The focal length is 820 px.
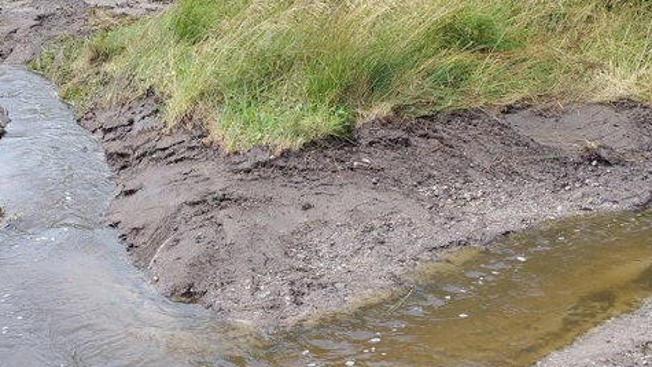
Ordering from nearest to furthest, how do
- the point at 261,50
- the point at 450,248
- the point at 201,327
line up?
1. the point at 201,327
2. the point at 450,248
3. the point at 261,50

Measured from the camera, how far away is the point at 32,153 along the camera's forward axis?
757 cm

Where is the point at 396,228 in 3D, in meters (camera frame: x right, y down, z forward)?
(0.49, 0.32, 5.93)

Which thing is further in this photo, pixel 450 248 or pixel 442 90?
pixel 442 90

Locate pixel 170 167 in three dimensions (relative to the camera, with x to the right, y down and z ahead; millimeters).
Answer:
(-1308, -139, 6801)

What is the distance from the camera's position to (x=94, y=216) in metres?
6.36

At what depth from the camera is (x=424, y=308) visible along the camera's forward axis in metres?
5.10

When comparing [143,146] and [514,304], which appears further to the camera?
[143,146]

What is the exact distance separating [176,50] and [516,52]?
3.37m

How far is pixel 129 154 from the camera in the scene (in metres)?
7.36

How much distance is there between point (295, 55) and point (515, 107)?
216 centimetres

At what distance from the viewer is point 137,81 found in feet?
27.8

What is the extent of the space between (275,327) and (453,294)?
119 centimetres

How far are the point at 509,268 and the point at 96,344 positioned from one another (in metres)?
2.76

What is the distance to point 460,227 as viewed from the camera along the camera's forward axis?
20.0ft

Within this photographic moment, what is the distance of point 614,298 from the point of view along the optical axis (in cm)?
531

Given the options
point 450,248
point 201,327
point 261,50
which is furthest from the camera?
point 261,50

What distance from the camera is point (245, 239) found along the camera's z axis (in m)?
5.61

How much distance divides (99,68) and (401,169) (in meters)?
4.45

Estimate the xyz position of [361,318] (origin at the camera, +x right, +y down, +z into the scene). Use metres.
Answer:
(0.21, 0.81, 4.97)

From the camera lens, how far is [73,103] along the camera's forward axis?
9.13 meters

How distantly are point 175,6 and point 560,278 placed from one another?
5.63m
